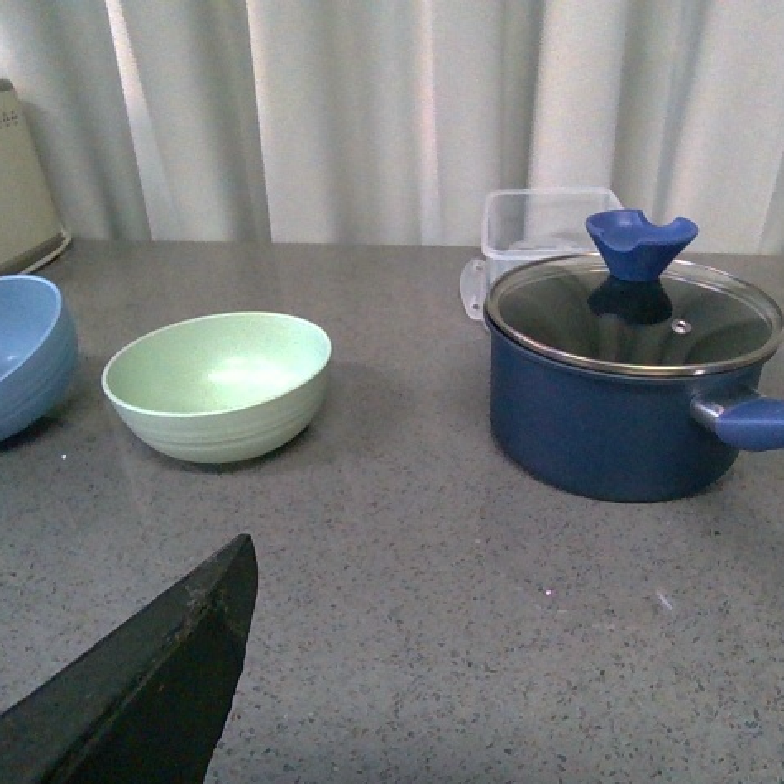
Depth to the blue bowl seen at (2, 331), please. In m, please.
0.477 m
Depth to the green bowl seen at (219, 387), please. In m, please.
0.455 m
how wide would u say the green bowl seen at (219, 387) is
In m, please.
0.126 m
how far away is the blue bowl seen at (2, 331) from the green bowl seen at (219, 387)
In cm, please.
17.4 cm
